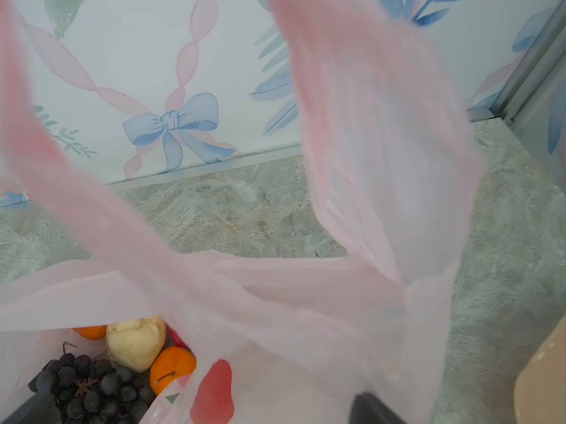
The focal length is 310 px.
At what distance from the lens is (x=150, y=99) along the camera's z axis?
411 millimetres

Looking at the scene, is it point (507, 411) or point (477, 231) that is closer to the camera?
point (507, 411)

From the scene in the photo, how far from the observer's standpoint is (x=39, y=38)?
313mm

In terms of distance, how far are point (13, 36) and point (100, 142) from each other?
0.524ft

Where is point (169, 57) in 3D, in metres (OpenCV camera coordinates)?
(-0.143, -0.181, 0.379)

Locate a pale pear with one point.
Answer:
(134, 343)

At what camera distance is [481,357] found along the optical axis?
1.228 feet

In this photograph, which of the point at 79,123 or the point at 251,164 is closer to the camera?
the point at 79,123

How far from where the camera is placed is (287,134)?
1.745ft

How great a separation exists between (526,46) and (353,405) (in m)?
0.586

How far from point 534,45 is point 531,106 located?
0.084 m

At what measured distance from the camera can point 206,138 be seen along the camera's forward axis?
19.17 inches

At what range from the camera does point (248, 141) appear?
0.517 metres

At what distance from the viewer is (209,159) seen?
521 millimetres

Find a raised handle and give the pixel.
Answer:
(384, 169)

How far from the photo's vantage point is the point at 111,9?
1.054ft

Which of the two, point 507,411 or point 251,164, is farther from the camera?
point 251,164

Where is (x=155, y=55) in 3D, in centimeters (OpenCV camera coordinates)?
(-15.9, -18.2, 37.2)

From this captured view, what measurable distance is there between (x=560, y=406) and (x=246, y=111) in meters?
0.447
